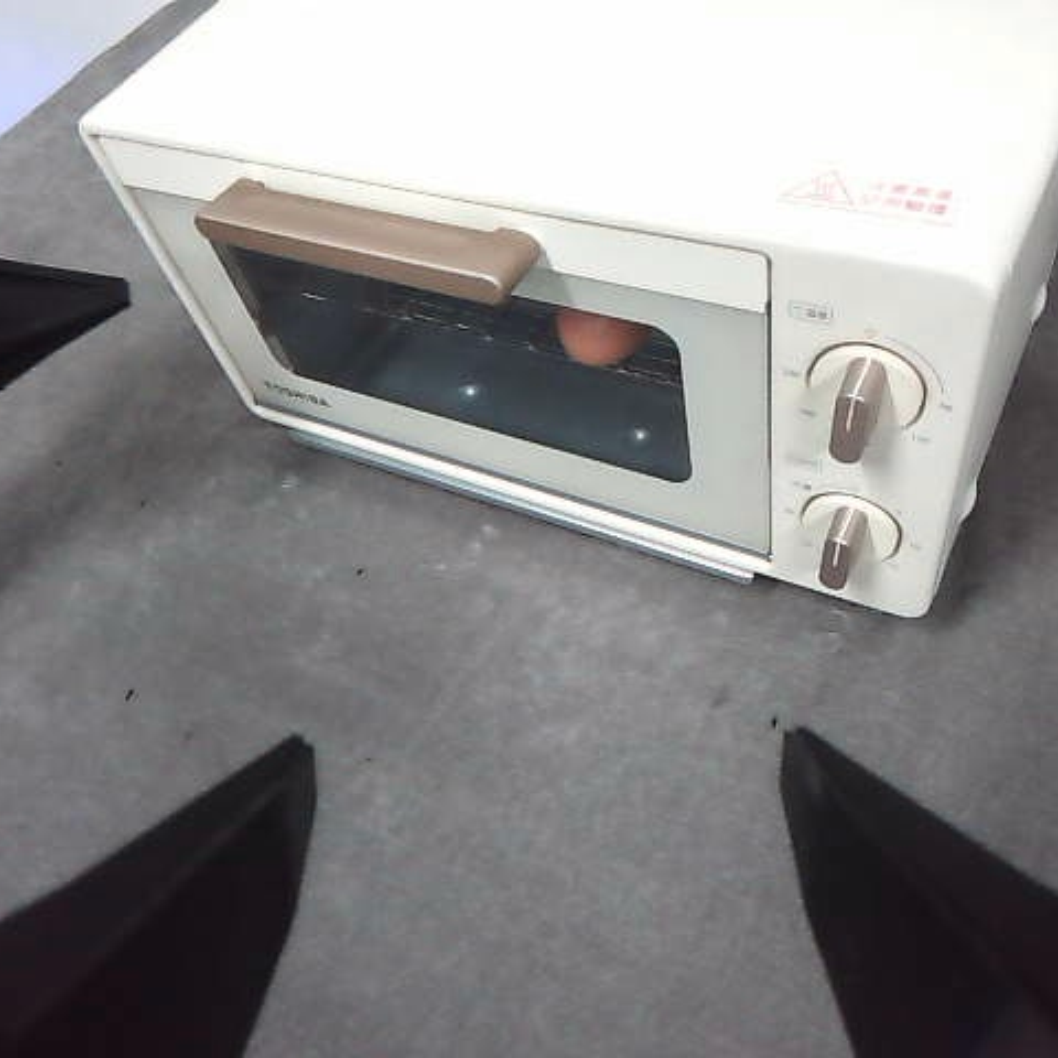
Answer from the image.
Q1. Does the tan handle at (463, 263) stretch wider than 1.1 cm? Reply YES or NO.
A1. YES

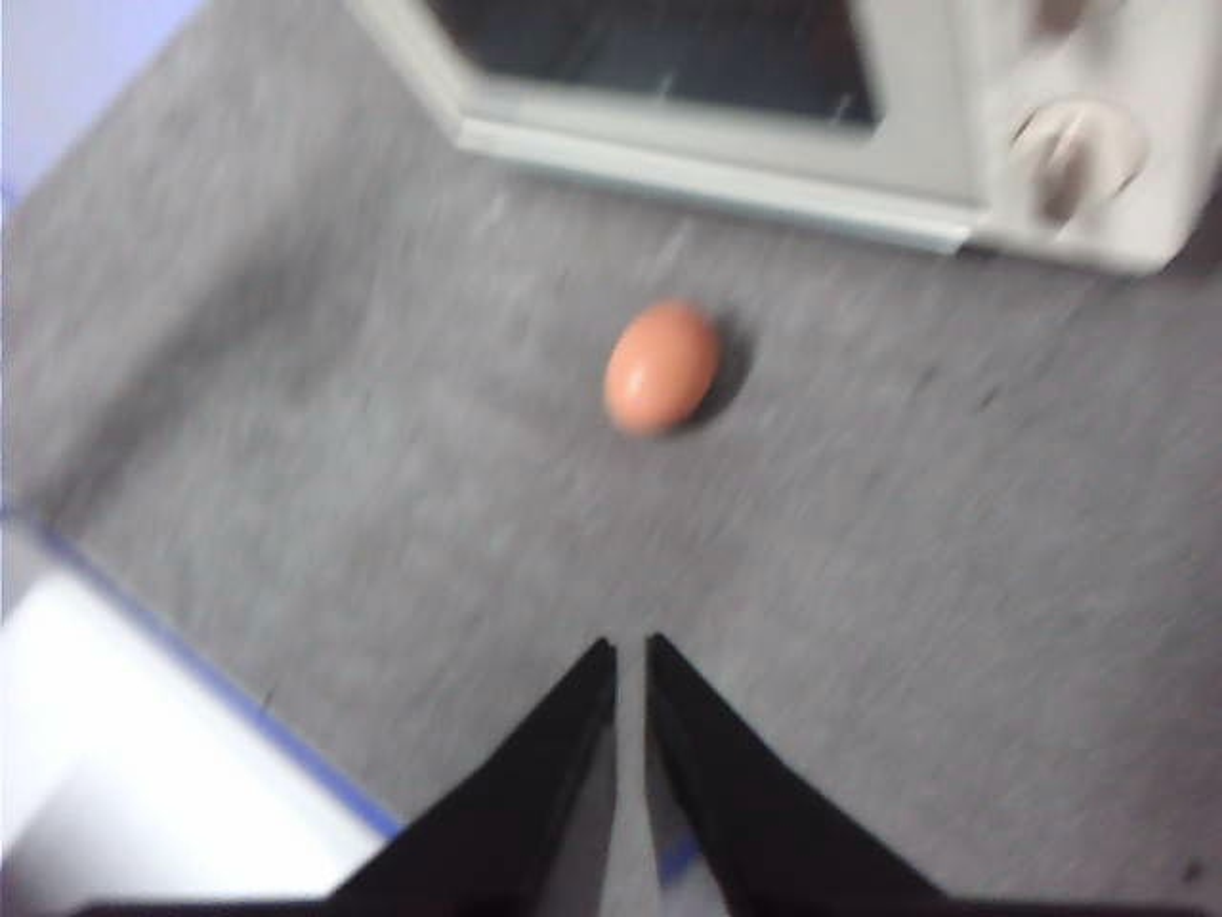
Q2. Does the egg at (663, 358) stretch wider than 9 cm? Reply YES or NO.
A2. NO

